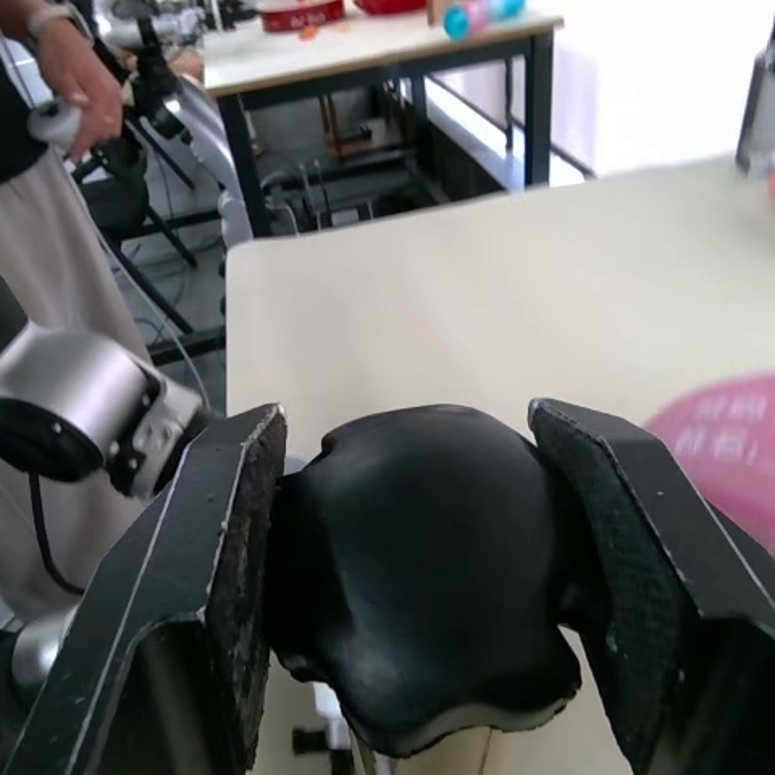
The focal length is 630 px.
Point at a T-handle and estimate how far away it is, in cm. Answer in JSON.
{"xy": [422, 607], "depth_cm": 6.9}
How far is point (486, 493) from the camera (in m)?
0.075
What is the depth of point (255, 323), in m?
0.709
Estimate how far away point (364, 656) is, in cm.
6.8
